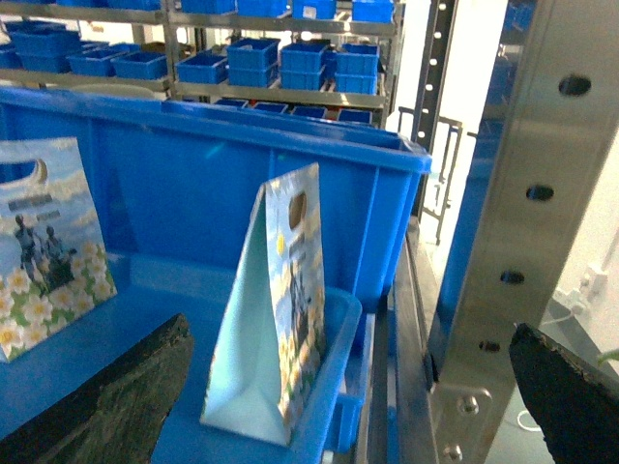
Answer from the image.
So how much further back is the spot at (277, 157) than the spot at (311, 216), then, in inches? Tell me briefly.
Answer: 3.0 inches behind.
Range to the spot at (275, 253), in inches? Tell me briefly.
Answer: That's 8.2 inches.
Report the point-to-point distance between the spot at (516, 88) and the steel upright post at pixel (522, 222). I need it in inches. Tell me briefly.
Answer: Around 2.6 inches, point to point.
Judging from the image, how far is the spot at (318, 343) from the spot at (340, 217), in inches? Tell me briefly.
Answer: That's roughly 5.0 inches.
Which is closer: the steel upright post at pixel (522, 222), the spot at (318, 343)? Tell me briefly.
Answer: The steel upright post at pixel (522, 222) is nearer the lens.
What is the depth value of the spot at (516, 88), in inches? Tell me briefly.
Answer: About 6.8 inches from the camera.
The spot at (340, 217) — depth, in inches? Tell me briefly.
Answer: Roughly 14.9 inches from the viewpoint.
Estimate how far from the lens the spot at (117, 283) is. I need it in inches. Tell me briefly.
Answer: Estimated at 16.2 inches.
